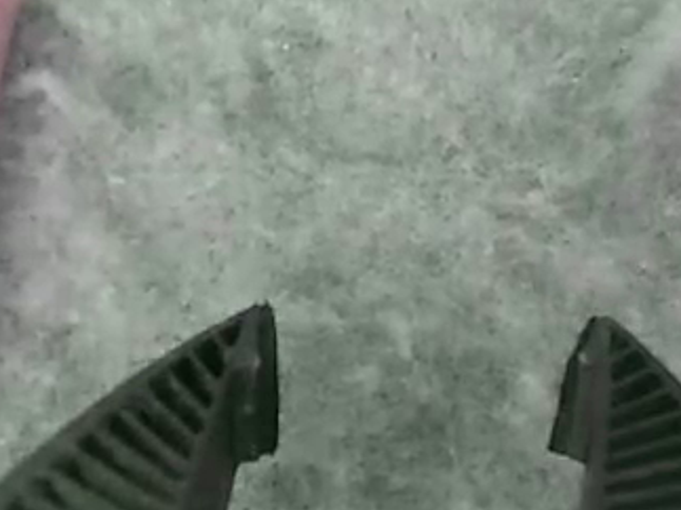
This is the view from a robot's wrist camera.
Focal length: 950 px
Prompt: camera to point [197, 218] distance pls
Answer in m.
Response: 0.139 m

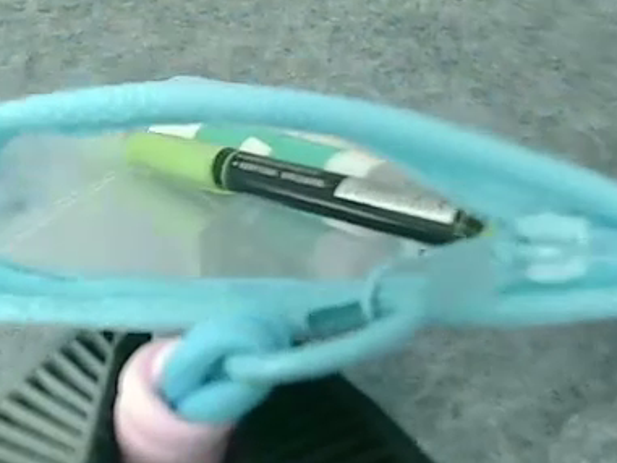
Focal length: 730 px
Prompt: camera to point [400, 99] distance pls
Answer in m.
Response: 0.250 m

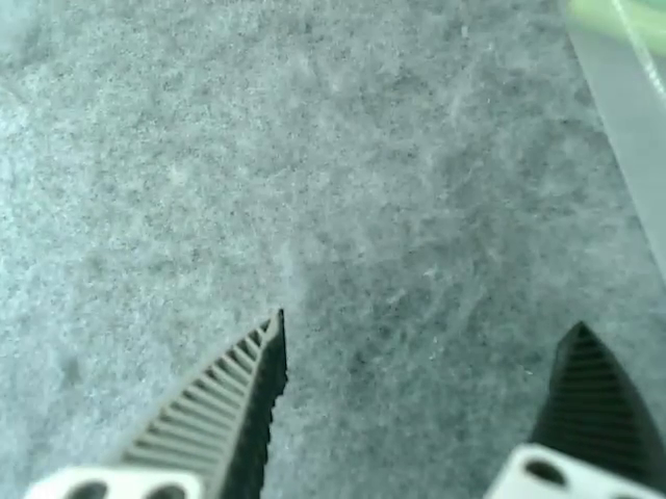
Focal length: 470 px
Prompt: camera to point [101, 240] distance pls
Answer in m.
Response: 0.155 m

